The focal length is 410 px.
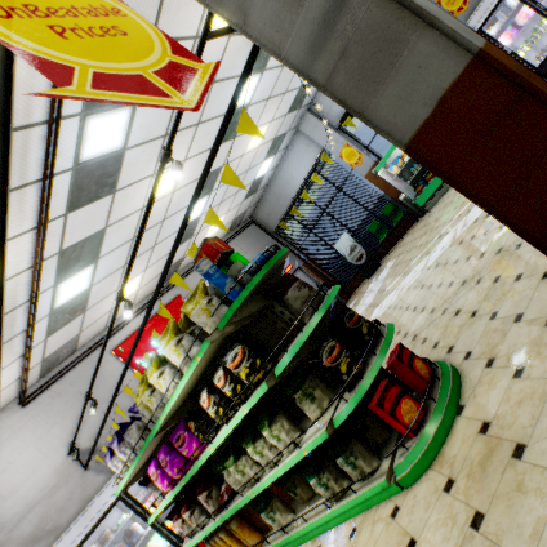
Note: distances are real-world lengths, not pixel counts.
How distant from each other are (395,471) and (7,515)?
27.0 feet

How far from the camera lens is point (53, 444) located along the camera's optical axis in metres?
9.54

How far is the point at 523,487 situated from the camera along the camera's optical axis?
2.18 metres

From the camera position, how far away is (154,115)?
6357mm

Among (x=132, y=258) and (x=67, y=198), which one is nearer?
(x=132, y=258)

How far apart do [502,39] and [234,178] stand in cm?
879

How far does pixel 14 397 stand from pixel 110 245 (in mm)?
4066

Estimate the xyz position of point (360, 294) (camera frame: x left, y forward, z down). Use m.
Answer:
(-2.92, 13.54, 0.64)

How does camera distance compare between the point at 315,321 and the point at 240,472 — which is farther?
the point at 240,472

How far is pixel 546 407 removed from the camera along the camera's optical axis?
235cm

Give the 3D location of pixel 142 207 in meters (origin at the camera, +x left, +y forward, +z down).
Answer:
(2.49, 8.23, -1.34)

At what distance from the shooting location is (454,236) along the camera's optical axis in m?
6.94

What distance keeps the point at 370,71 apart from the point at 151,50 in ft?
4.58

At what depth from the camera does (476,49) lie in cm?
193

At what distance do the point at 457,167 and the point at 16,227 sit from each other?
5.60m

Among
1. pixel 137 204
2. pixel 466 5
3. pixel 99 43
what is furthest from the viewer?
pixel 466 5

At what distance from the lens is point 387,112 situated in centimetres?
228

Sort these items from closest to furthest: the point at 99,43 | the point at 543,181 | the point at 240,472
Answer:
the point at 99,43
the point at 543,181
the point at 240,472

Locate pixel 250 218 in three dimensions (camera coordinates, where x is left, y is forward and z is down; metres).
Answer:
(0.82, 16.30, -2.23)

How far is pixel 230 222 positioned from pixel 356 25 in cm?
1245

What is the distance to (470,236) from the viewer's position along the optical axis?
605 centimetres

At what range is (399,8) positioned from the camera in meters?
1.96

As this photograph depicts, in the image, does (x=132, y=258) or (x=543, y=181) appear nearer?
(x=543, y=181)
